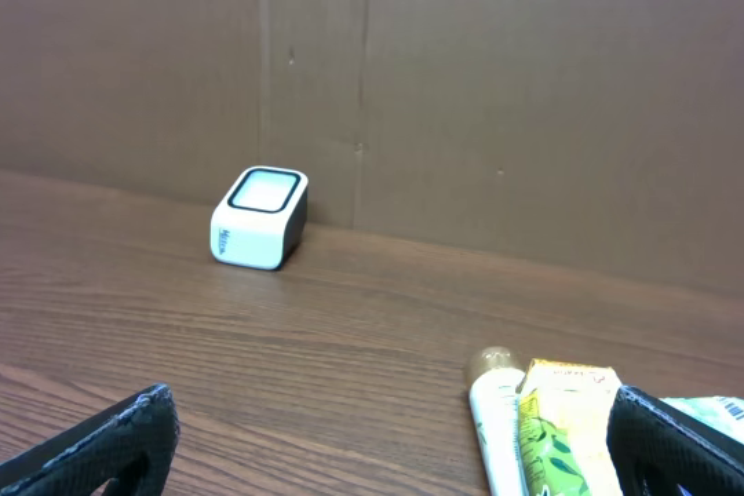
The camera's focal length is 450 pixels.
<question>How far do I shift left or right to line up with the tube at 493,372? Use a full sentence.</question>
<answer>The side offset from the fingertips to the tube at 493,372 works out to 7.5cm to the right.</answer>
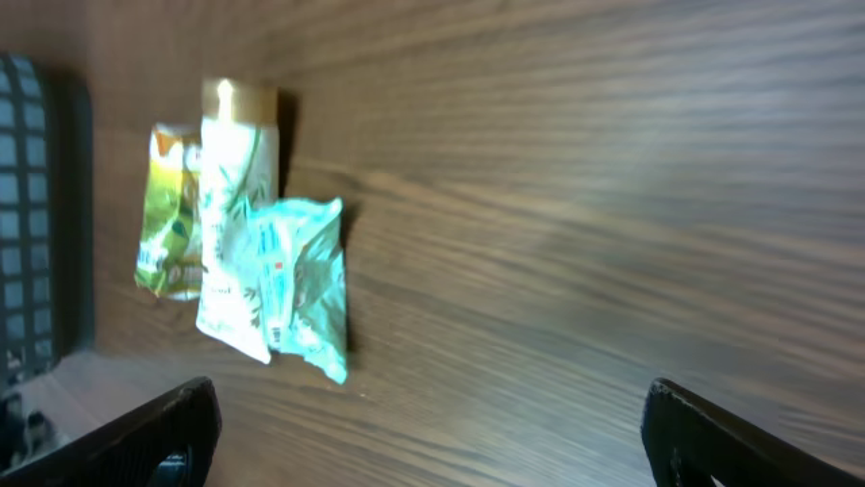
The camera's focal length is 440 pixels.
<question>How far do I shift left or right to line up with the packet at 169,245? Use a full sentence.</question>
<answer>The side offset from the fingertips to the packet at 169,245 works out to 19.7cm to the left.</answer>
